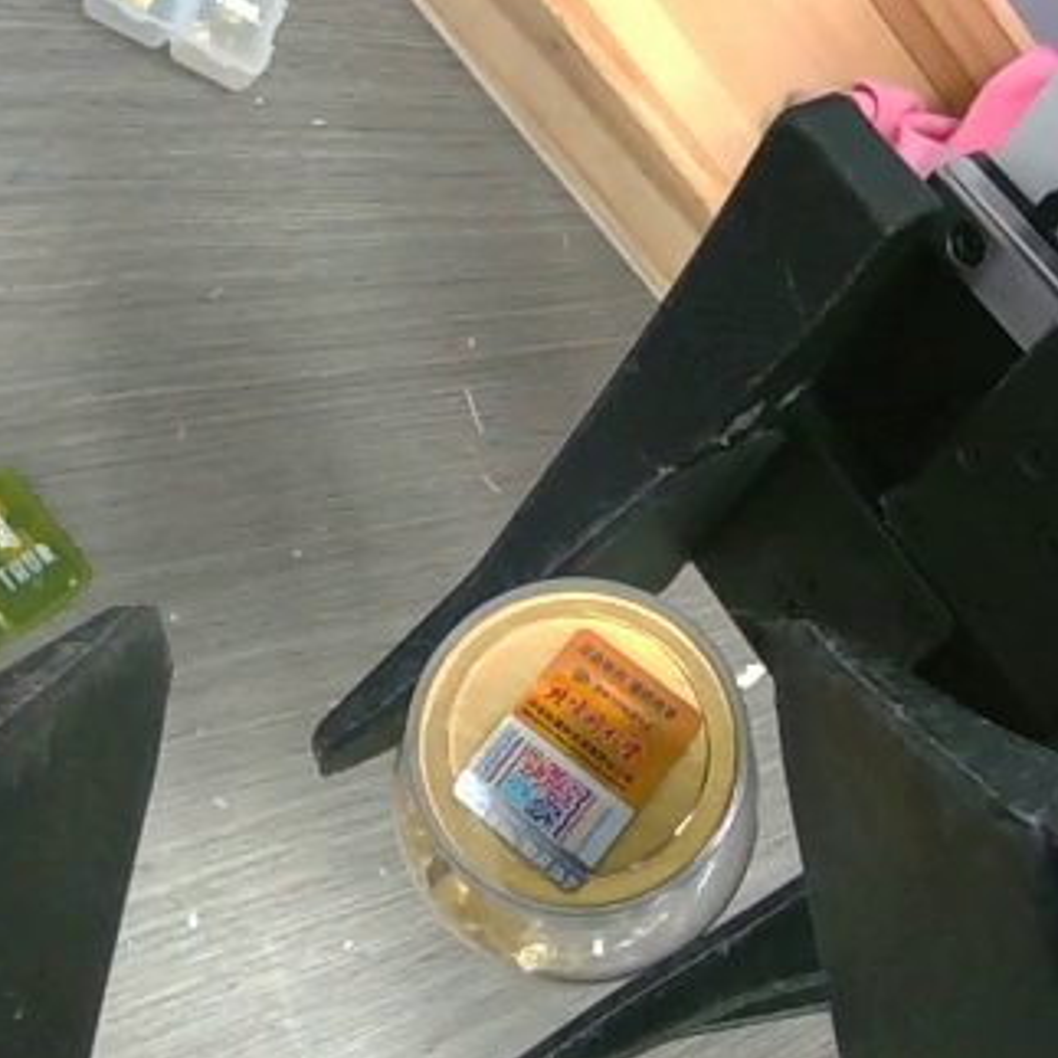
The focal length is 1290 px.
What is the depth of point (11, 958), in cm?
10.3
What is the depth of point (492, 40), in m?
0.46
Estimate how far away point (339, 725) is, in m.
0.20
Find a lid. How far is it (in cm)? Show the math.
Pixel: (502, 650)
Opposite edges: (426, 809), (727, 680)
Span in pixels = sqrt((727 - 426)^2 + (809 - 680)^2) = 327 px
Physical span ≈ 3.9 cm
Depth = focal length * physical span / span in pixels = 1290 * 3.9 / 327 = 15.4 cm
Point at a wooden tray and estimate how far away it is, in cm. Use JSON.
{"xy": [692, 70], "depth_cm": 53.4}
